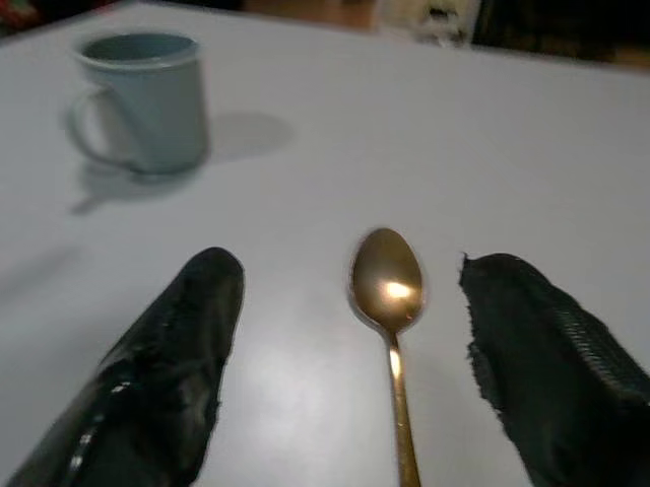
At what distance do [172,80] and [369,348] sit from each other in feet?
0.700

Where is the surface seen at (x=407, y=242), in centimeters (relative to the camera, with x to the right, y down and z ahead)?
(5.3, 0.3, 26.7)

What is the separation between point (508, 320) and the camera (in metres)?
0.081

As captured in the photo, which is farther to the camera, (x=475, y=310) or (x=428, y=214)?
(x=428, y=214)

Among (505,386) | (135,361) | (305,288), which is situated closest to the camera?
(135,361)

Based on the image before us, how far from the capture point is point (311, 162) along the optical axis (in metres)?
0.337

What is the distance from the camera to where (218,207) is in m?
0.287

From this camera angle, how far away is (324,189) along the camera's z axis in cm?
30.9

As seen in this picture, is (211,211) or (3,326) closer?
(3,326)

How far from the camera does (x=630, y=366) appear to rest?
6.0 centimetres

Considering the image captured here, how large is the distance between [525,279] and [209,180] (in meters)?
0.268

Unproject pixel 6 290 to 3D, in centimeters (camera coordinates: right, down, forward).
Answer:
(-17.1, 2.8, 22.0)

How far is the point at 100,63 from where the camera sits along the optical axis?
0.255 m

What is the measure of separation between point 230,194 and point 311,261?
0.090 m

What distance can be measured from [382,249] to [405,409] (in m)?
0.091

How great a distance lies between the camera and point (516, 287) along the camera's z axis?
0.261 ft

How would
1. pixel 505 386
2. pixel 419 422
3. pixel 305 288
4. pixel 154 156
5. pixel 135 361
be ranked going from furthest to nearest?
pixel 154 156 > pixel 305 288 > pixel 419 422 > pixel 505 386 > pixel 135 361

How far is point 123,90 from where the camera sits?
0.873ft

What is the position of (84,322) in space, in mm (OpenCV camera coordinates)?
(-122, 42, 208)

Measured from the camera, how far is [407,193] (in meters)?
0.310

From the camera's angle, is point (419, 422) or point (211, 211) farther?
point (211, 211)

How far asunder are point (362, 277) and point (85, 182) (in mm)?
216
